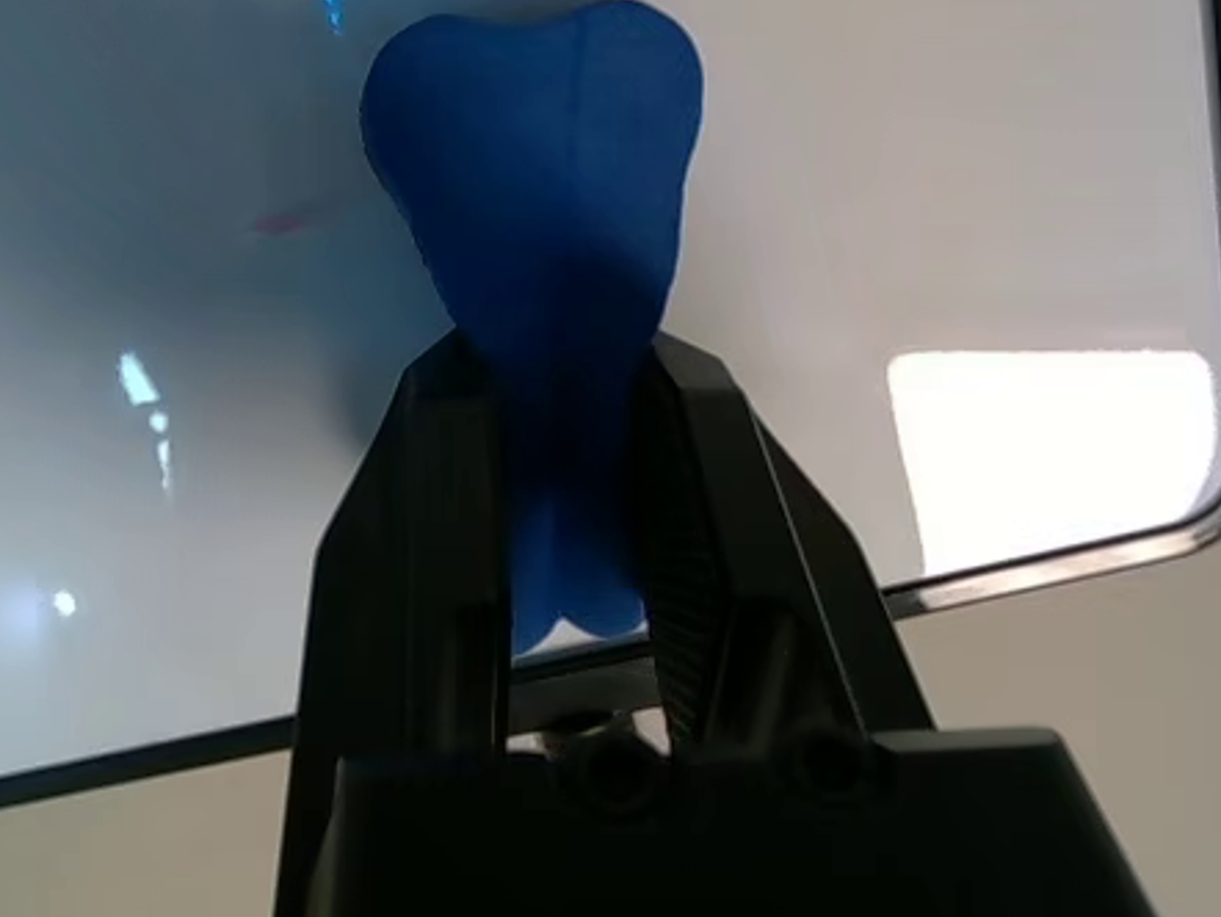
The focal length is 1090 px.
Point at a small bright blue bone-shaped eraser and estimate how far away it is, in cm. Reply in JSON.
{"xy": [531, 147], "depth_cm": 12.5}
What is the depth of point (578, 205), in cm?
12.7
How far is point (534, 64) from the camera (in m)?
0.12
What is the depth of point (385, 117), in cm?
12.3
